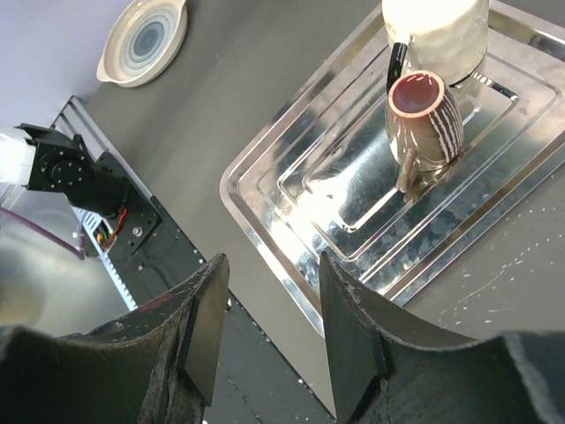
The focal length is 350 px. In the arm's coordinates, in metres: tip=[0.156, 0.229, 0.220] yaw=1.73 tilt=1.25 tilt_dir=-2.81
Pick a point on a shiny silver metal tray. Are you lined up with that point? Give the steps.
Shiny silver metal tray: at (309, 190)
Where the gripper would land if lowered vertically: (376, 301)
Offset right in the picture ≈ -0.063 m
Offset up in the picture ≈ 0.125 m
Picture right, in the arm's axes = (cos(yaw), sin(yaw)) = (cos(1.73), sin(1.73)) = (-0.159, 0.987)
Picture up, in the arm's axes = (-sin(yaw), cos(yaw)) = (-0.987, -0.159)
Move = offset right * picture right + offset up * picture up = -0.063 * (-0.159, 0.987) + 0.125 * (-0.987, -0.159) = (-0.113, -0.082) m
New position = tip + move = (0.156, 0.229) + (-0.113, -0.082) = (0.043, 0.147) m
Distance to move = sqrt((-0.113)^2 + (-0.082)^2) = 0.140 m
Lined up (within 0.02 m)? 0.140 >= 0.02, so no
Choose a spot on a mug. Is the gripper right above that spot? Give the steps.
Mug: at (425, 123)
Where the gripper would land if lowered vertically: (376, 301)
Offset right in the picture ≈ 0.067 m
Offset up in the picture ≈ 0.125 m
Picture right, in the arm's axes = (cos(yaw), sin(yaw)) = (cos(1.73), sin(1.73)) = (-0.159, 0.987)
Picture up, in the arm's axes = (-sin(yaw), cos(yaw)) = (-0.987, -0.159)
Move = offset right * picture right + offset up * picture up = 0.067 * (-0.159, 0.987) + 0.125 * (-0.987, -0.159) = (-0.134, 0.046) m
New position = tip + move = (0.156, 0.229) + (-0.134, 0.046) = (0.022, 0.275) m
Distance to move = sqrt((-0.134)^2 + 0.046^2) = 0.142 m
Lined up (within 0.02 m)? 0.142 >= 0.02, so no
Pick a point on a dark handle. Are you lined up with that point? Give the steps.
Dark handle: at (399, 48)
Where the gripper would land if lowered vertically: (376, 301)
Offset right in the picture ≈ 0.055 m
Offset up in the picture ≈ 0.206 m
Picture right, in the arm's axes = (cos(yaw), sin(yaw)) = (cos(1.73), sin(1.73)) = (-0.159, 0.987)
Picture up, in the arm's axes = (-sin(yaw), cos(yaw)) = (-0.987, -0.159)
Move = offset right * picture right + offset up * picture up = 0.055 * (-0.159, 0.987) + 0.206 * (-0.987, -0.159) = (-0.212, 0.022) m
New position = tip + move = (0.156, 0.229) + (-0.212, 0.022) = (-0.056, 0.251) m
Distance to move = sqrt((-0.212)^2 + 0.022^2) = 0.213 m
Lined up (within 0.02 m)? 0.213 >= 0.02, so no
